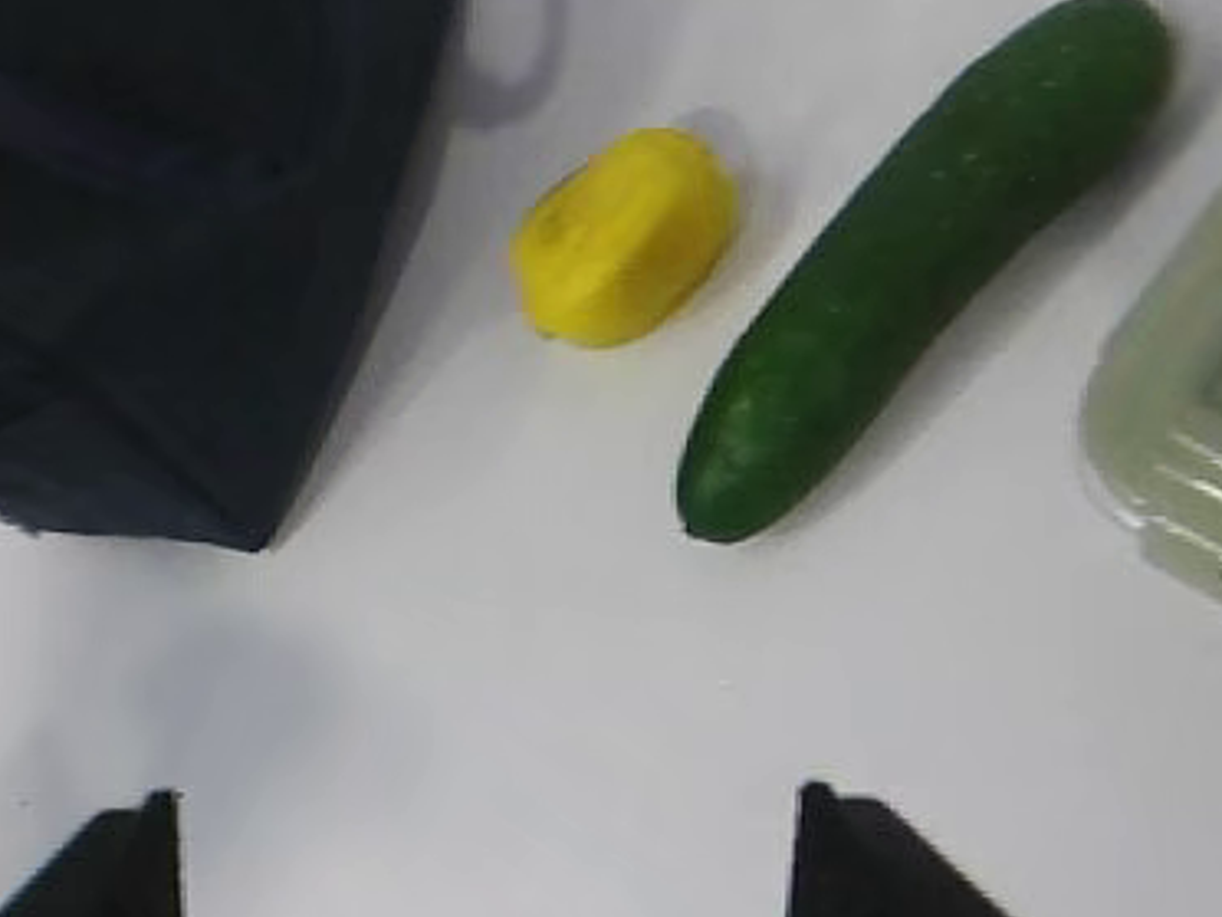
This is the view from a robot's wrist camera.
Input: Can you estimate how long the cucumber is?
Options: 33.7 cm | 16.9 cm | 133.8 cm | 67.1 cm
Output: 16.9 cm
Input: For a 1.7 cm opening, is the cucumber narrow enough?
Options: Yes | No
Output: No
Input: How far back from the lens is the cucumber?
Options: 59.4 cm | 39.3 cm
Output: 39.3 cm
